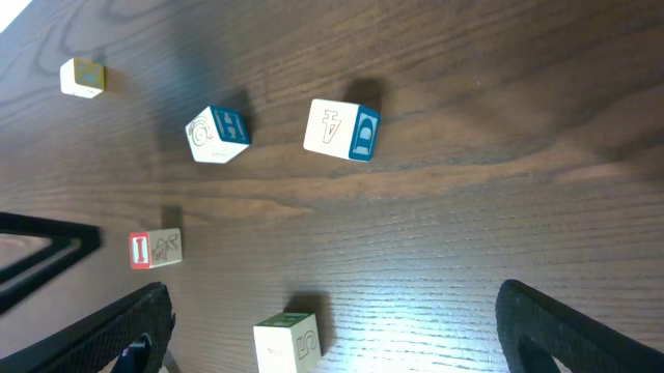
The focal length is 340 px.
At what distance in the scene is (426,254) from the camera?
18.7 centimetres

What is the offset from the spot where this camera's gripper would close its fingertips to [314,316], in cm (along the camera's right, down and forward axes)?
(-0.9, 5.3, 12.9)

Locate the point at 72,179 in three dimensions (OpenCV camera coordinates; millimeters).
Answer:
(-319, -7, 414)

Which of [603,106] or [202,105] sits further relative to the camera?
[202,105]

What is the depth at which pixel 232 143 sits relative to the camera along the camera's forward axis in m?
0.240

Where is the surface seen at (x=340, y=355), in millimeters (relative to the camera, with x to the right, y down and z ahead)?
(8, 110, 216)

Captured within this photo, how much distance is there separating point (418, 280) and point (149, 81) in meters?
0.307

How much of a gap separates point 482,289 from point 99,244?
0.799ft

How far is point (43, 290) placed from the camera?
457mm

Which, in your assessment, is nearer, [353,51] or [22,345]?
[353,51]

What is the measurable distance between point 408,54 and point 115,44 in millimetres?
334

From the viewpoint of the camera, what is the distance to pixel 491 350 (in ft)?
0.557

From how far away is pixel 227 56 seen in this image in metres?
0.271

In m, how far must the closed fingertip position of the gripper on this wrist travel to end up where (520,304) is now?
0.049

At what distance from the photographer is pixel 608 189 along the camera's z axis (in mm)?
146

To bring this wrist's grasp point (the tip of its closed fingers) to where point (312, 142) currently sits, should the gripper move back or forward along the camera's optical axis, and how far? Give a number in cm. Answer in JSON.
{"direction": "forward", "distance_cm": 9.7}

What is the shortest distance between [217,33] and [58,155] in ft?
1.033

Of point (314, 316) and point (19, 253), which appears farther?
point (19, 253)

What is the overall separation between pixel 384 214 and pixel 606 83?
4.78 inches

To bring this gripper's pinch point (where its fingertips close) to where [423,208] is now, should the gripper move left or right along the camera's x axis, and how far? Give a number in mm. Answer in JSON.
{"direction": "right", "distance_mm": 53}

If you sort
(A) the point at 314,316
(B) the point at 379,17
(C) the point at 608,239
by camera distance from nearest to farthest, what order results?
1. (C) the point at 608,239
2. (B) the point at 379,17
3. (A) the point at 314,316

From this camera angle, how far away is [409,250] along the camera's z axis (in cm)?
19.3

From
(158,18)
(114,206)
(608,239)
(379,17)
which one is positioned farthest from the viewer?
(114,206)

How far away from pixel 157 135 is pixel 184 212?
8.4cm

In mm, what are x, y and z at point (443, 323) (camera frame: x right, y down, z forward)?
(62, 76, 182)

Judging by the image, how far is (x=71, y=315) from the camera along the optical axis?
414 mm

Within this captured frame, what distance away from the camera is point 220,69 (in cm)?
27.5
